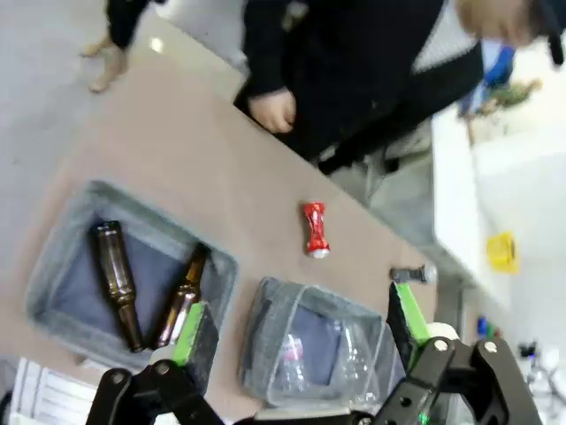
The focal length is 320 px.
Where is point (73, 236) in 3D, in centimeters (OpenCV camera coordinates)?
(-31.1, 2.9, 40.4)

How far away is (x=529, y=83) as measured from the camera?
2.521 meters

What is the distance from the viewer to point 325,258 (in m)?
0.751

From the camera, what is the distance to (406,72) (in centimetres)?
57.2

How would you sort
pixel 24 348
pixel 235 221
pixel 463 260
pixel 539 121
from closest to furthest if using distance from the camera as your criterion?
pixel 24 348, pixel 235 221, pixel 463 260, pixel 539 121

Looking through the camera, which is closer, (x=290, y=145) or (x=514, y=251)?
(x=290, y=145)

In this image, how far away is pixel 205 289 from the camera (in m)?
0.526

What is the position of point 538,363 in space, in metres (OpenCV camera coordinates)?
(1.632, 0.937, 1.431)

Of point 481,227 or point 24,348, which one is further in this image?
point 481,227

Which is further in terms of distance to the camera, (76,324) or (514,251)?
(514,251)

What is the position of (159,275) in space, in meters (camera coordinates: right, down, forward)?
(-0.202, 0.095, 0.489)

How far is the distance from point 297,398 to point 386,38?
697mm

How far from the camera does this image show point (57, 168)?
41.3 centimetres

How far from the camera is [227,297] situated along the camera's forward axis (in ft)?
1.614

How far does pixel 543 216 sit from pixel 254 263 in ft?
8.166

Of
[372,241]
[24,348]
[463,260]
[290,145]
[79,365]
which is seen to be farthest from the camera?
[463,260]

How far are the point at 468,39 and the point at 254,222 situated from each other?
0.577 meters

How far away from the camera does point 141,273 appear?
47.0 centimetres

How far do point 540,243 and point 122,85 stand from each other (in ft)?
10.485

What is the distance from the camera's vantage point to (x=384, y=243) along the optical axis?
93.2 cm

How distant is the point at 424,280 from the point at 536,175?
156.0cm

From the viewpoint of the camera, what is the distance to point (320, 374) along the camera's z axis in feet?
2.154

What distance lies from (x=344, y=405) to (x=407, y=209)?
1906 mm
